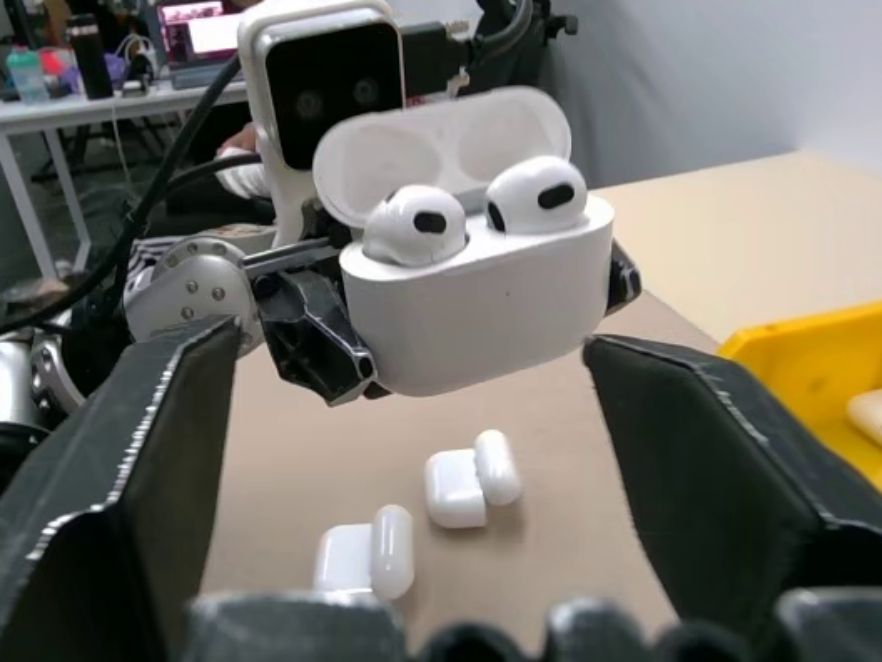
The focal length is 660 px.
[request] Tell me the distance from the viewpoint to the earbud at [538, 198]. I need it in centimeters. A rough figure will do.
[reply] The earbud at [538, 198] sits 13 centimeters from the camera.
